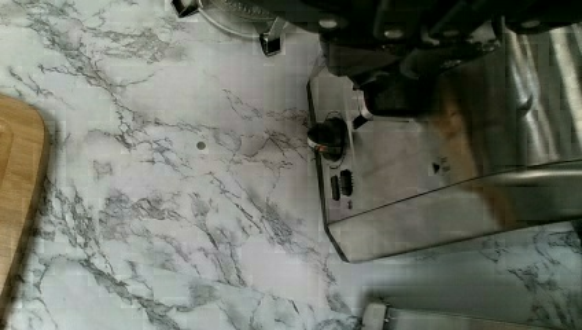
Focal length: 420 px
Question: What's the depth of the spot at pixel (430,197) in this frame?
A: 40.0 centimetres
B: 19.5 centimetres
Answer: B: 19.5 centimetres

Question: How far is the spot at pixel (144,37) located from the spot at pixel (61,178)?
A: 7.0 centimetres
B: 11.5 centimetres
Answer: B: 11.5 centimetres

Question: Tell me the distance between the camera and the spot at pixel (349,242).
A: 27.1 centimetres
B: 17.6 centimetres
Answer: A: 27.1 centimetres

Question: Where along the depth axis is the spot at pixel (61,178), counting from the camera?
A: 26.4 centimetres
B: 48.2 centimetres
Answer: A: 26.4 centimetres

